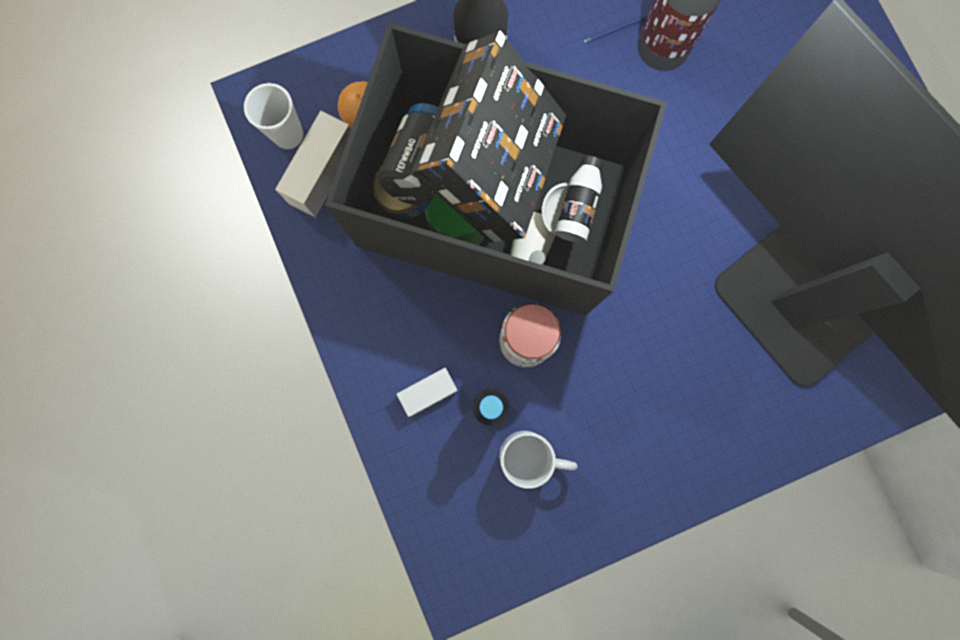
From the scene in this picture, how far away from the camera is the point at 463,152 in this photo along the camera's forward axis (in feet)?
2.54

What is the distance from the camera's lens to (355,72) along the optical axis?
1094 millimetres

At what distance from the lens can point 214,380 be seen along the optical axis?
1744 millimetres

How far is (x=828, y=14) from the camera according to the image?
2.033 ft

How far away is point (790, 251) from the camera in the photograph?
104.4cm

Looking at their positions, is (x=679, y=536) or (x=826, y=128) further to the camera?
(x=679, y=536)

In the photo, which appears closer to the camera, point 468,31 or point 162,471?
point 468,31

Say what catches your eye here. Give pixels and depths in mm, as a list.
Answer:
- block (315, 165): 999 mm
- bottle (490, 407): 881 mm

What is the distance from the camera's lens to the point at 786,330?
1027mm

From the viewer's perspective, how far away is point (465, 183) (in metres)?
0.78

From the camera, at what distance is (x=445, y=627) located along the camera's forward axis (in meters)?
0.98

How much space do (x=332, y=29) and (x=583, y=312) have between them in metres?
1.31

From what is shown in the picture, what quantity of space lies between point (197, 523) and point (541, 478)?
3.738 feet

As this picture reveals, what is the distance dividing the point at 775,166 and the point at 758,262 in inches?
9.24

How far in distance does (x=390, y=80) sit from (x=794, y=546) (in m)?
1.51

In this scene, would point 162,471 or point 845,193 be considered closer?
point 845,193

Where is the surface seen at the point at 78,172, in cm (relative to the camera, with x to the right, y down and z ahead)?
(-110.6, -40.6, 181.8)

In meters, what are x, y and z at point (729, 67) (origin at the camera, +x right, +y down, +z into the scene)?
(0.414, -0.419, 1.095)
